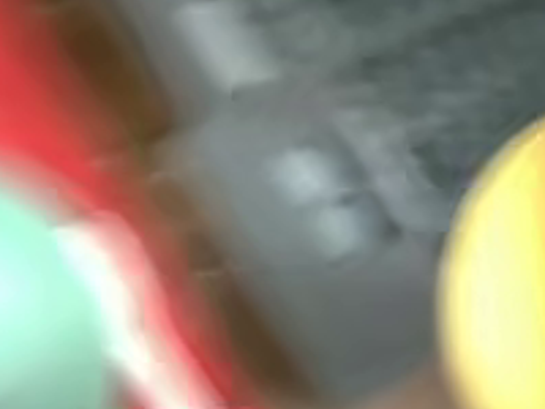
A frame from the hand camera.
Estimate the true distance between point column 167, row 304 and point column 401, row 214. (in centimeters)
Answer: approx. 10.9 cm
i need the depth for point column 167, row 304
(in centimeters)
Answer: approx. 40.8 cm
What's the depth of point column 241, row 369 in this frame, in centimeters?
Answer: approx. 44.0 cm
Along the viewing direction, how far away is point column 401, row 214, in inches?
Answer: approx. 16.1 in
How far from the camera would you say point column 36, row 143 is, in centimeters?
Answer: approx. 40.7 cm
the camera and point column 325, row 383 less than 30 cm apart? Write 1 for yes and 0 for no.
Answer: 0
